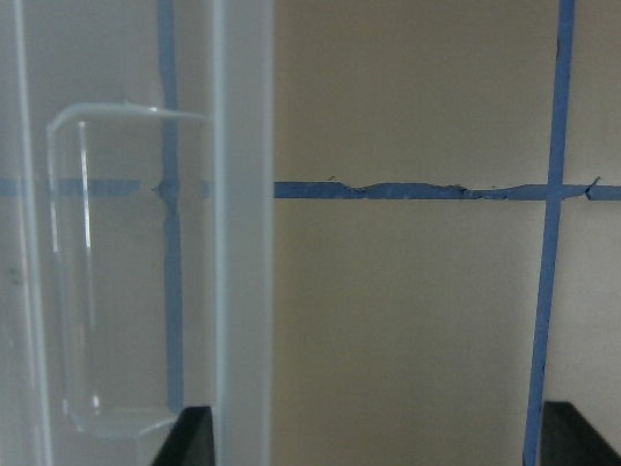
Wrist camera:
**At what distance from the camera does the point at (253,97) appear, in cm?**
~31.4 centimetres

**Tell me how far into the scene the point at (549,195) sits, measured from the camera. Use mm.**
~335 millimetres

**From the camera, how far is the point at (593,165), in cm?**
~33.2 centimetres

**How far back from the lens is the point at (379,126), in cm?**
~32.1 centimetres

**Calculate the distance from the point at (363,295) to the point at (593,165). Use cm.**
~16.9 centimetres

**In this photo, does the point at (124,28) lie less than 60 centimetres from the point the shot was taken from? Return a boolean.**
true

